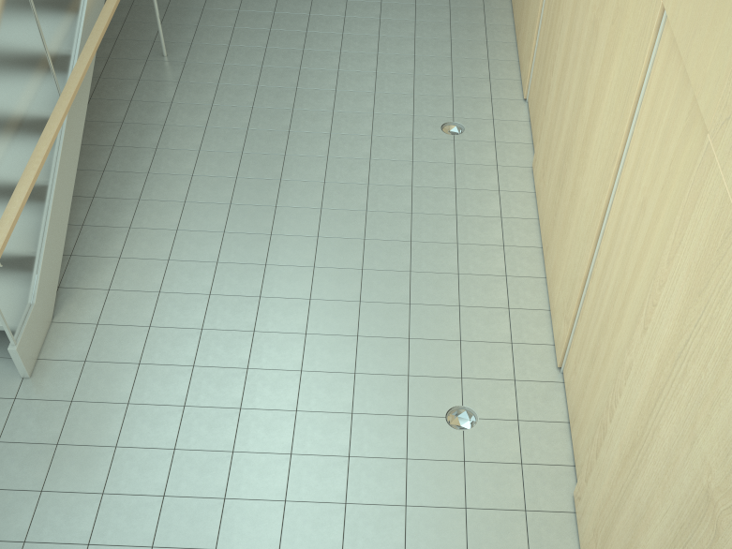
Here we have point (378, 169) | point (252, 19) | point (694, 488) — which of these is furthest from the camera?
point (252, 19)

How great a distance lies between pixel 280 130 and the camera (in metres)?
6.92

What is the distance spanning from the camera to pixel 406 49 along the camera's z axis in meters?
7.98

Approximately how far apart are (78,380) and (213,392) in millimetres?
796

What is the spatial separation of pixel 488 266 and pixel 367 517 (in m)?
2.24

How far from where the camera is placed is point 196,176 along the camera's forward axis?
253 inches

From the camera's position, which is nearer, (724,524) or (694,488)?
(724,524)

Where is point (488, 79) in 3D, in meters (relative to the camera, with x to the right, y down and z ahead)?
(1.06, -1.58, 7.62)

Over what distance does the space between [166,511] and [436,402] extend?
5.47ft

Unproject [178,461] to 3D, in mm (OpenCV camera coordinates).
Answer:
(-1036, 990, 4331)

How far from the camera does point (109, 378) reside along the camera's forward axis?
482cm

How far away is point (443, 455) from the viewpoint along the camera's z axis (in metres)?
4.38

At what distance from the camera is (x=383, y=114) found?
281 inches

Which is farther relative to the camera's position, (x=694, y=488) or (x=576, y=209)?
(x=576, y=209)

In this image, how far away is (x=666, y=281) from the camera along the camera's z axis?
10.2 ft

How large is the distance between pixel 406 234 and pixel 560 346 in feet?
4.97

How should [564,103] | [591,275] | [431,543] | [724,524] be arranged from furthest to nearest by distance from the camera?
[564,103] > [591,275] > [431,543] > [724,524]

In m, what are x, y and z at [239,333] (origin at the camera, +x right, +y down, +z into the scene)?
(-0.79, 0.36, 5.13)

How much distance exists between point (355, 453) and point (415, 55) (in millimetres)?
4507

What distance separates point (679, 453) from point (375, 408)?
221 cm

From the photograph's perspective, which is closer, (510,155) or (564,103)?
(564,103)

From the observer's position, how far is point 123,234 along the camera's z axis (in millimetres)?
5876

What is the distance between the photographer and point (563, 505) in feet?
13.5
